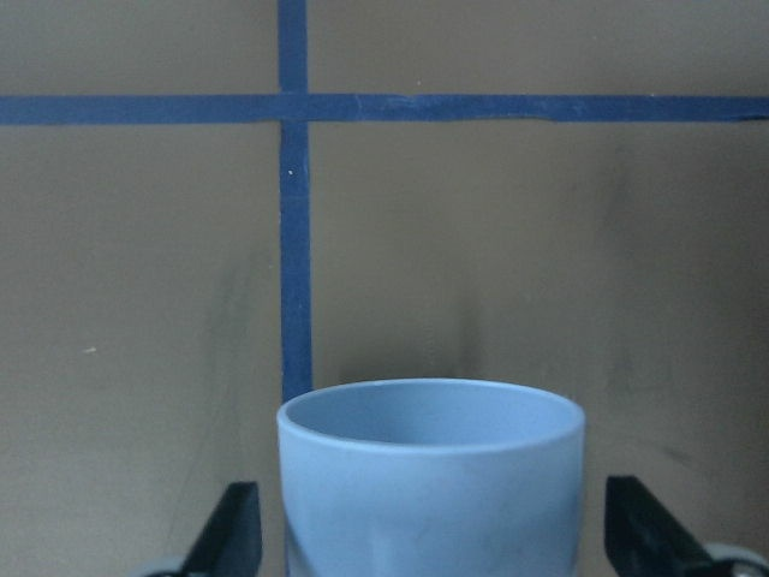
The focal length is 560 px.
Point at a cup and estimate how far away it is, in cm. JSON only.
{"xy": [415, 477], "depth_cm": 11.1}
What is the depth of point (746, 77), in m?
0.206
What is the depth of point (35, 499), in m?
0.176
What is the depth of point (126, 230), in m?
0.184
